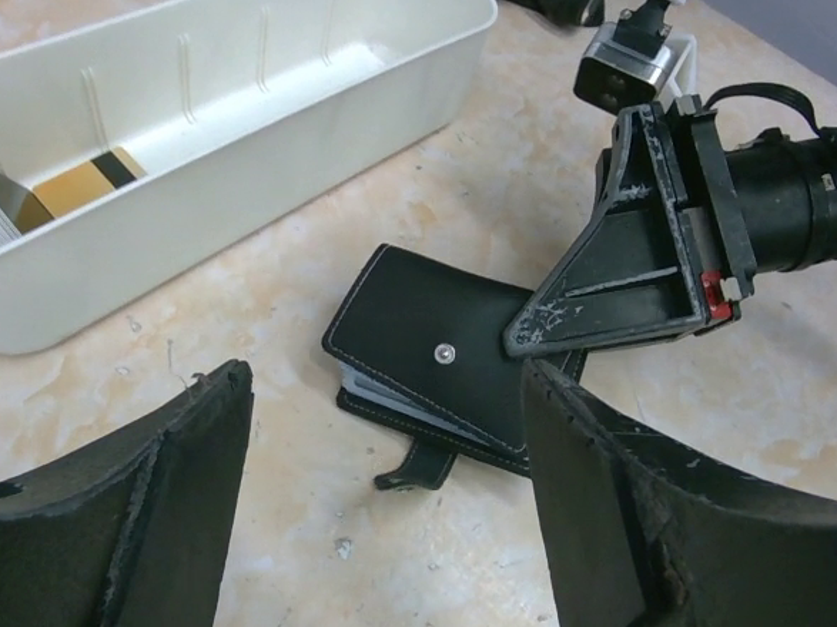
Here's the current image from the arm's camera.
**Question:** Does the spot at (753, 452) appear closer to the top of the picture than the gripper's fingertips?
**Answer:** no

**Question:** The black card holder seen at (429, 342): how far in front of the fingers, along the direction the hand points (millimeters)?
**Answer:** 79

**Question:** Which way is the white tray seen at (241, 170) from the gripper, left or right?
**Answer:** left

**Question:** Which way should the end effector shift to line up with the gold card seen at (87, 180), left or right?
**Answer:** left

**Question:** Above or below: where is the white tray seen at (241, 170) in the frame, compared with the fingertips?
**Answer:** above

